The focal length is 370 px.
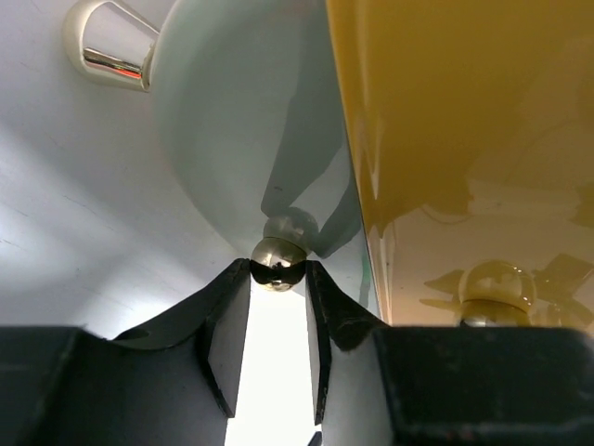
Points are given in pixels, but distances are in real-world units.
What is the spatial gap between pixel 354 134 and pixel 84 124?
9.4 cm

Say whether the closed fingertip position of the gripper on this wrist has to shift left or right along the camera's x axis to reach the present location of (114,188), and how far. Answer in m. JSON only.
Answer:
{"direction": "left", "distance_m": 0.063}

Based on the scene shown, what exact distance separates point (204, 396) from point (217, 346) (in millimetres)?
13

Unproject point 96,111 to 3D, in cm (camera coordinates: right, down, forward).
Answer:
(-6.8, -4.1, 12.8)

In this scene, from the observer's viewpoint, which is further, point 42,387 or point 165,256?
point 165,256

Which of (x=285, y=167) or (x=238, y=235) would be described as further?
(x=238, y=235)

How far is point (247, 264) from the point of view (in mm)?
145

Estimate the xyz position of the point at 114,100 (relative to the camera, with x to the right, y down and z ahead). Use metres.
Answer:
(-0.064, -0.046, 0.133)

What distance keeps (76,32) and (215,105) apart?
0.049m

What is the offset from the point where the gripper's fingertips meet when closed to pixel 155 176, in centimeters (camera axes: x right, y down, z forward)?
(-5.3, -3.9, 0.9)

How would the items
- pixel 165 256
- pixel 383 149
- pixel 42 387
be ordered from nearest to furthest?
pixel 42 387 < pixel 383 149 < pixel 165 256

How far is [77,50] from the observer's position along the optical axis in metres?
0.111

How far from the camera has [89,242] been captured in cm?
13.6

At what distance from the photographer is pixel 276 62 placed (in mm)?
88

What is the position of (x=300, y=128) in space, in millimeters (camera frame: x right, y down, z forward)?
(3, -27, 102)

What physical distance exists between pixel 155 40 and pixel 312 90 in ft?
0.202

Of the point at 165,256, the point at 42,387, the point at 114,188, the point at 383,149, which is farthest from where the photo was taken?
the point at 165,256

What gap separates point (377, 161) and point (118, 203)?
0.341 feet

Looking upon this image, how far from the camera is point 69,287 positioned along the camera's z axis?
132mm

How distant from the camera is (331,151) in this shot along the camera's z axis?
105 mm

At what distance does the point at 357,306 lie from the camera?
0.095 meters

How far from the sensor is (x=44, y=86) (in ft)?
0.364

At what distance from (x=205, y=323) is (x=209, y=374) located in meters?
0.011

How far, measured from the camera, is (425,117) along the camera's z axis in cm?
8.0

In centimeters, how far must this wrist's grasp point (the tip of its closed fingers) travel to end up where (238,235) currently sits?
2.3

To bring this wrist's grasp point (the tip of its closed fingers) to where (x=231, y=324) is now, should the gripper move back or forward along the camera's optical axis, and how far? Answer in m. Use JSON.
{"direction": "back", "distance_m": 0.042}

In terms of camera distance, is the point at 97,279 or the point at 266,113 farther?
the point at 97,279
